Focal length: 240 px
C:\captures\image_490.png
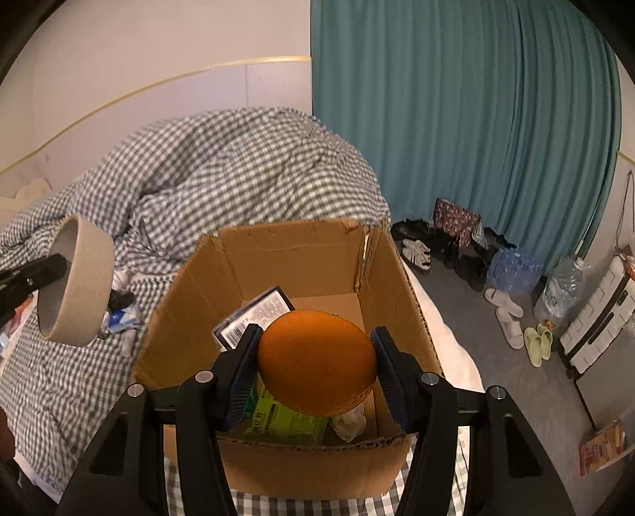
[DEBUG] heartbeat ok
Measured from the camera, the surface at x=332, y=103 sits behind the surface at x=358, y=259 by 74.3cm.
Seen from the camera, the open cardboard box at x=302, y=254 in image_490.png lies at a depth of 36.7cm.
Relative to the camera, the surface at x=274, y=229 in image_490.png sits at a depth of 33.9cm.
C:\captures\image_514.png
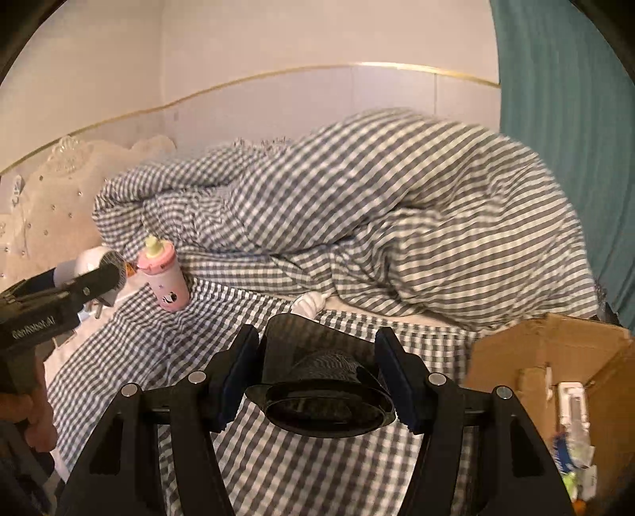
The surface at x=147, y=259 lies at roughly 39.3cm from the camera.
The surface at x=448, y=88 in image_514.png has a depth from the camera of 77.0cm.
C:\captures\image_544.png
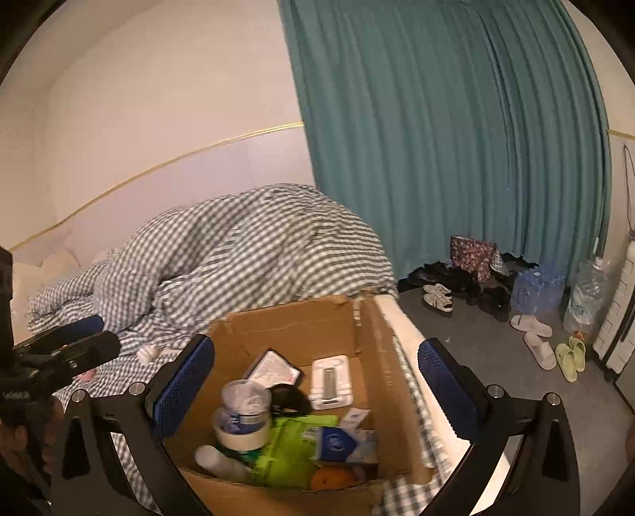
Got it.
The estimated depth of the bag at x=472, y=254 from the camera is 152.4cm.
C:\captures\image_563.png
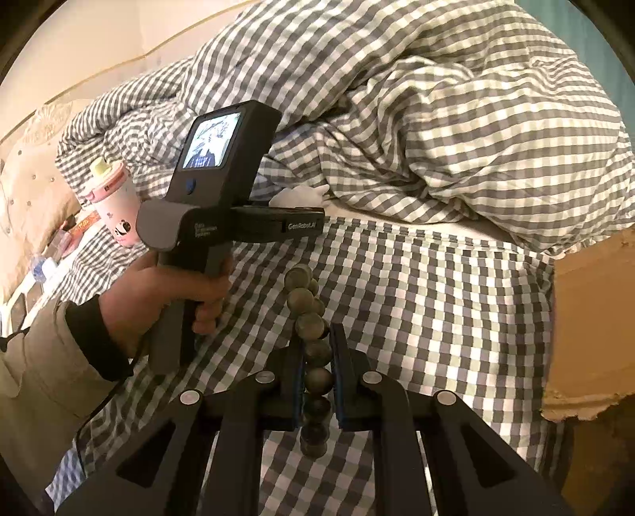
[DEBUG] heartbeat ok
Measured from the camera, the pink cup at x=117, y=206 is 28.6cm away.
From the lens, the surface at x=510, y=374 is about 13.8cm away.
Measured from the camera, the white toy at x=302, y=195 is 27.1cm away.
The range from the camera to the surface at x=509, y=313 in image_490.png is 107.1cm.
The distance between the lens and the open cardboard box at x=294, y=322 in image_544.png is 39.1cm.
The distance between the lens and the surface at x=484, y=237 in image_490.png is 156.6cm.
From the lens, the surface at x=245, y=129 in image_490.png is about 48.5cm away.
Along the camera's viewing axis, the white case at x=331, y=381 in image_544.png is 37.0cm out.
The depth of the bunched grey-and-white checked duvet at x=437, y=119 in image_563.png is 17.1cm.
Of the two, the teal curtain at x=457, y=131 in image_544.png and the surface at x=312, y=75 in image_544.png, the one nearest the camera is the surface at x=312, y=75 in image_544.png.
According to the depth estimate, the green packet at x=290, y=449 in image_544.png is 25.1cm from the camera.
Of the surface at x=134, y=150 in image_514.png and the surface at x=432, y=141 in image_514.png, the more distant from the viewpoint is the surface at x=134, y=150 in image_514.png.
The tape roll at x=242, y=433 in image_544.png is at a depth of 24.6cm.
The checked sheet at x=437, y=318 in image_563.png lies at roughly 18.9cm from the camera.
